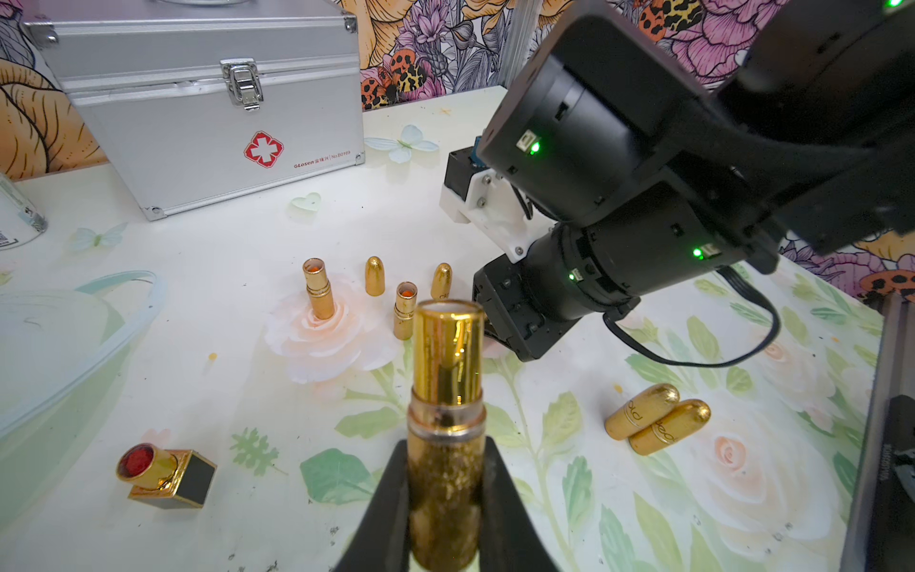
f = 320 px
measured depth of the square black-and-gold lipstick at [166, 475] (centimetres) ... 18
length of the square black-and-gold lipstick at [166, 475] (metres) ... 0.06
